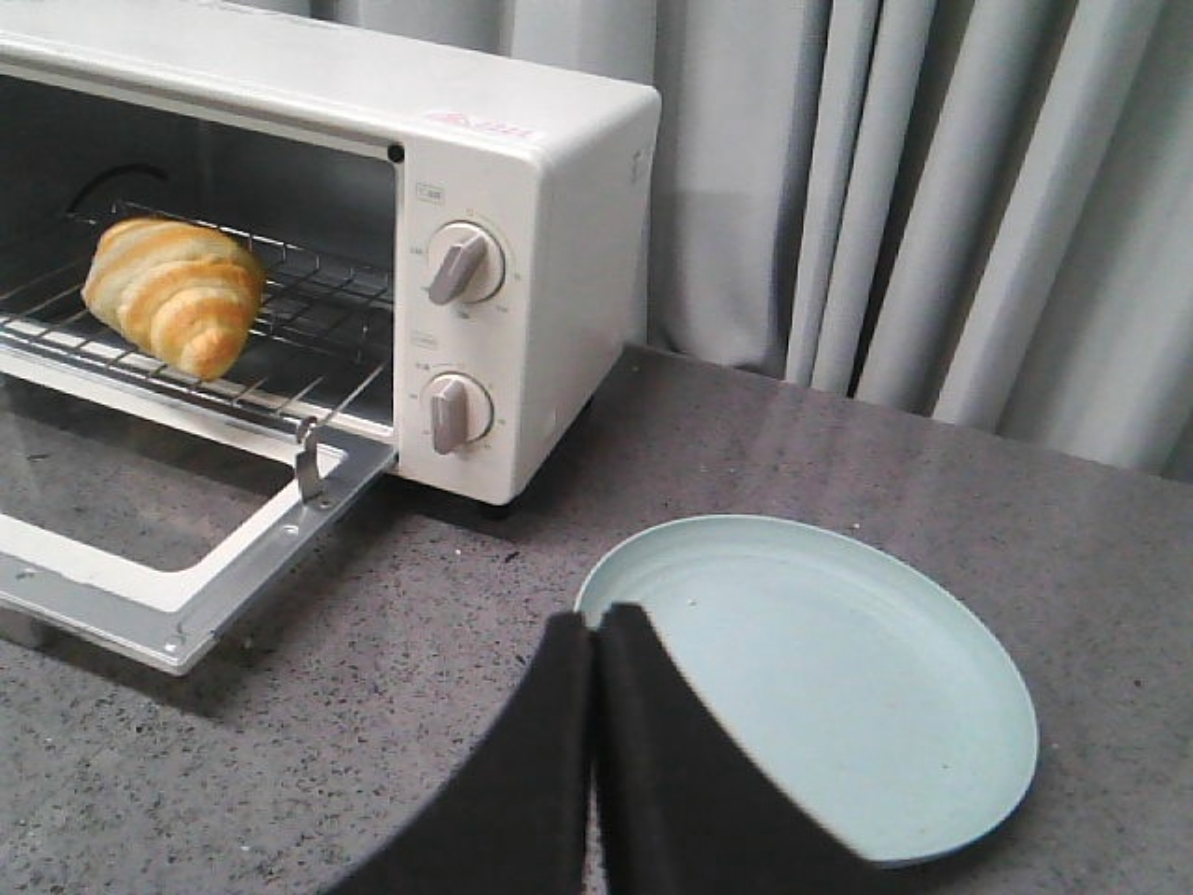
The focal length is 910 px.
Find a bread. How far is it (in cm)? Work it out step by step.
Position in the image: (176, 288)
Endpoints: (98, 246), (249, 327)
Size in the image = √((249 - 98)² + (327 - 246)²) = 171 px
Actual size ≈ 9.0 cm
Distance = focal length · actual size / size in the image = 910 · 9.0 / 171 = 47.9 cm
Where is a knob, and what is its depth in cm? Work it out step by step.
Position in the image: (466, 256)
Endpoints: (466, 222), (466, 302)
Size in the image = 302 - 222 = 80 px
Actual size ≈ 3.6 cm
Distance = focal length · actual size / size in the image = 910 · 3.6 / 80 = 41.0 cm
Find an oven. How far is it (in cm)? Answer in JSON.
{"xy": [437, 204], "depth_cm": 41.0}
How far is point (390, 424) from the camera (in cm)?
48.1
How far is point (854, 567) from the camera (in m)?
0.484
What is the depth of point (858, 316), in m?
0.680
